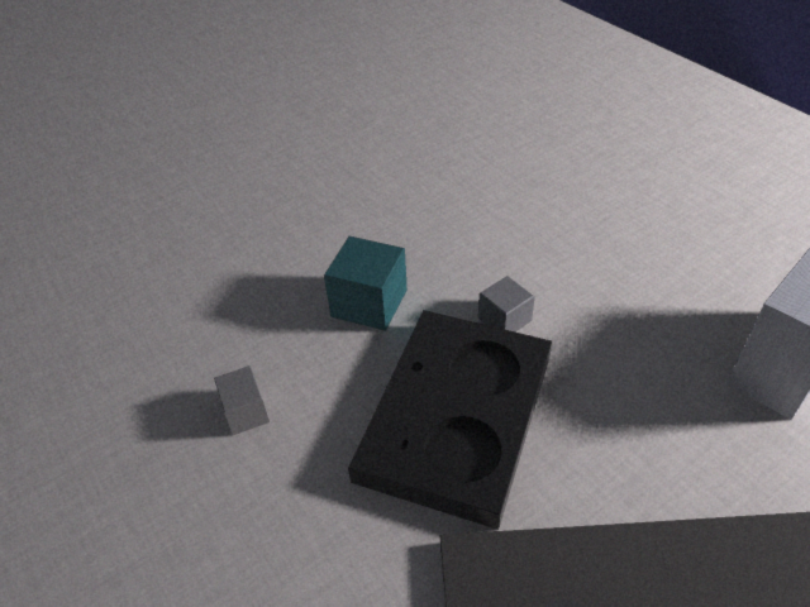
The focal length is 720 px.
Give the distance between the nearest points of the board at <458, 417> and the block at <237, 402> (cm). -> 6.9
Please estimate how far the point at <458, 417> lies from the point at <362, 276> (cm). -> 12.4
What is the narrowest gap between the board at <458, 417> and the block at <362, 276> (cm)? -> 2.5
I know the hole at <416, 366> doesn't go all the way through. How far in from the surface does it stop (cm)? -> 0.4
